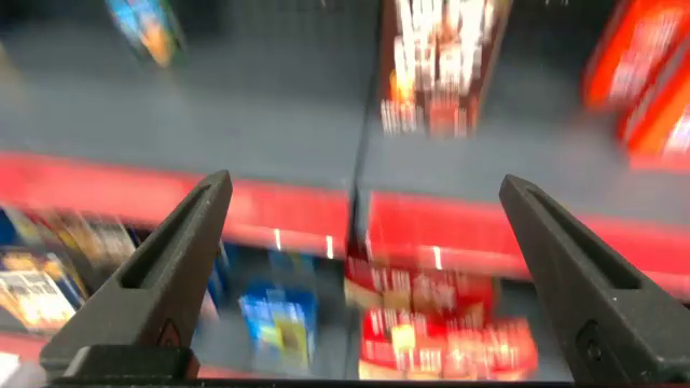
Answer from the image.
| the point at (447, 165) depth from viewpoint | 10.7 inches |
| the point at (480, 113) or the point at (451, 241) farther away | the point at (480, 113) |
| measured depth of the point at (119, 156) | 10.8 inches |
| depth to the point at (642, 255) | 9.1 inches |
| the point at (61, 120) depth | 12.1 inches |
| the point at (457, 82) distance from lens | 11.5 inches |
